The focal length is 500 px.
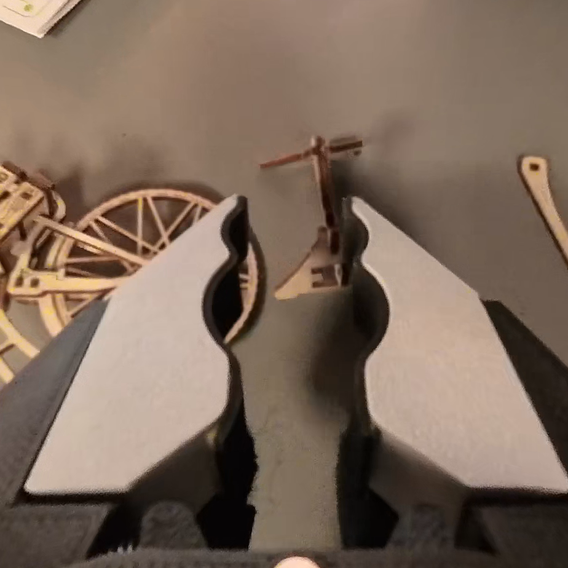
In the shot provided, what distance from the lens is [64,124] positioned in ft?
0.676

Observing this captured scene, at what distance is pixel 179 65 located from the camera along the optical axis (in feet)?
0.688

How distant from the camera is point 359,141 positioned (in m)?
0.184

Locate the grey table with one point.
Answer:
[415, 59]

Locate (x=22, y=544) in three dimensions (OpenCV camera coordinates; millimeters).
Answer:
(-30, 30, 61)

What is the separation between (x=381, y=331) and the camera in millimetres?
99

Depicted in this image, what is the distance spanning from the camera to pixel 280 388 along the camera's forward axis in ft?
0.542

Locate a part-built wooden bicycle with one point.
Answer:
(19, 257)

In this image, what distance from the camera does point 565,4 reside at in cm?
19.9

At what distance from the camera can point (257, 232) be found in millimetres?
183

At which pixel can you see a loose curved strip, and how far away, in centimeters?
(565, 228), 16.7 centimeters

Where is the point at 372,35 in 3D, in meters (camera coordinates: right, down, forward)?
(0.038, -0.107, 0.205)

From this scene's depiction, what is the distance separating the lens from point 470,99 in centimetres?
19.1
